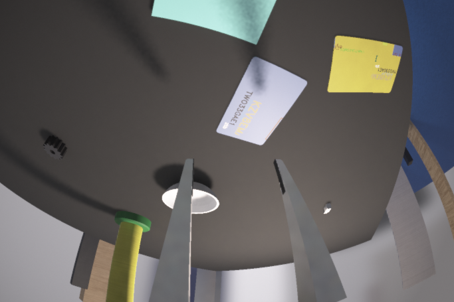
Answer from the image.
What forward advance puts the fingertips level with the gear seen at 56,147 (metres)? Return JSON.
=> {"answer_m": 0.05}
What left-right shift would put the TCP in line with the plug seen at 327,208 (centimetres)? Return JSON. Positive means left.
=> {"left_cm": -21}
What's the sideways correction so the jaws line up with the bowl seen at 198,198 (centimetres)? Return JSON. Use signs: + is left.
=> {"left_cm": 3}
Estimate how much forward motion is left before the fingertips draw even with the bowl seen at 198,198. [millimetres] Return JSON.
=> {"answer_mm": 51}
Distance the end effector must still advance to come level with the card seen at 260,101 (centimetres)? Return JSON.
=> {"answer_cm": 4}
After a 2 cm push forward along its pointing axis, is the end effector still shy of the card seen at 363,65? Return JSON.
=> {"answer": true}
